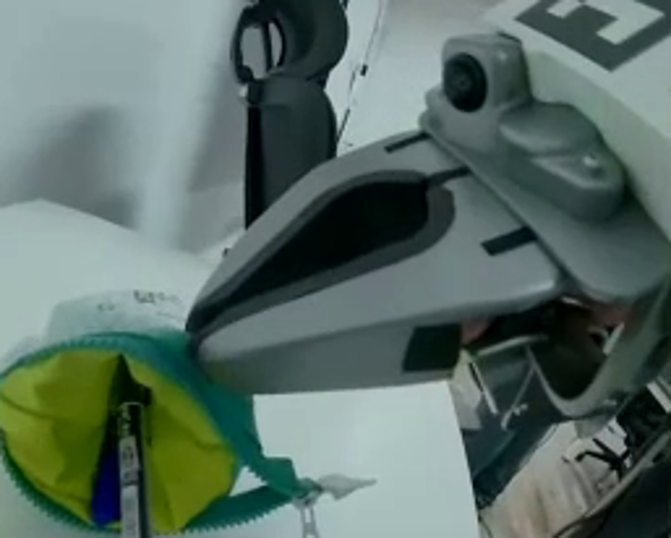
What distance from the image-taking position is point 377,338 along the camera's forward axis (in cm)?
10.8

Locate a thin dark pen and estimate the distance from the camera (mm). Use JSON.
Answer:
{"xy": [137, 476], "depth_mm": 102}

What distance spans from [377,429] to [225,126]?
121.6cm

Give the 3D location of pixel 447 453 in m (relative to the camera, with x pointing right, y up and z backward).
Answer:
(0.106, -0.149, -0.340)

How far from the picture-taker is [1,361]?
0.616 feet

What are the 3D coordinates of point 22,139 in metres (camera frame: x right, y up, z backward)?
(-0.457, 0.241, -0.499)

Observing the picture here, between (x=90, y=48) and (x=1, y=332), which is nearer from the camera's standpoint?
(x=1, y=332)

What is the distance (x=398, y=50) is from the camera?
322.0cm

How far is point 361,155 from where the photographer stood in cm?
16.3

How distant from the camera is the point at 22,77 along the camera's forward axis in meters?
0.47

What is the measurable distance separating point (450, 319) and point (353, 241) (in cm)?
5.7

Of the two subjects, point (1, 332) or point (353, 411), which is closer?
point (1, 332)

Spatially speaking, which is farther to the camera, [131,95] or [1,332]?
[131,95]

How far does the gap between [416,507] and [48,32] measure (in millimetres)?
757

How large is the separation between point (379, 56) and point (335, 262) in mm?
3462

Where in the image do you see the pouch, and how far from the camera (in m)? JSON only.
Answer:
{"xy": [53, 429], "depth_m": 0.104}

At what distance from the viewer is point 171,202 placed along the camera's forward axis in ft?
3.59

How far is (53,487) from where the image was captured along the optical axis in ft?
0.33

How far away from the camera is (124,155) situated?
31.32 inches
